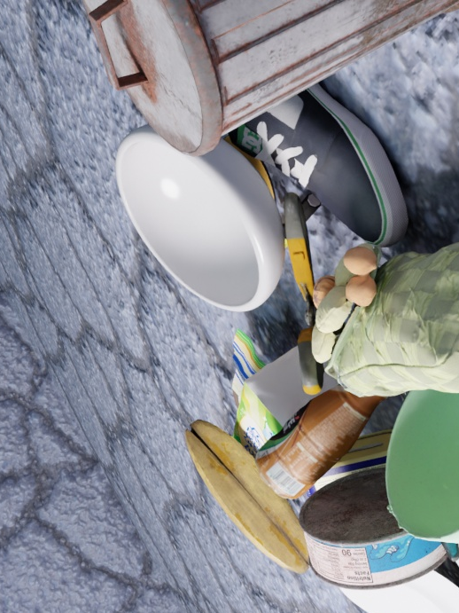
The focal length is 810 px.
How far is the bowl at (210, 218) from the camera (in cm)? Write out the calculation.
Opposite edges: (221, 140), (221, 308)
Real size: about 14.3 cm
Apparent size = 308 - 140 = 168 px
Depth = focal length * real size / apparent size = 810 * 14.3 / 168 = 68.9 cm
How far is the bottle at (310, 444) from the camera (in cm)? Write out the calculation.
Opposite edges: (279, 495), (382, 397)
Real size: about 13.0 cm
Apparent size = sqrt((382 - 279)^2 + (495 - 397)^2) = 142 px
Depth = focal length * real size / apparent size = 810 * 13.0 / 142 = 74.2 cm
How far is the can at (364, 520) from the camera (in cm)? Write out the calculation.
Opposite edges: (325, 484), (402, 583)
Real size: about 10.8 cm
Apparent size = sqrt((402 - 325)^2 + (583 - 484)^2) = 125 px
Depth = focal length * real size / apparent size = 810 * 10.8 / 125 = 70.0 cm
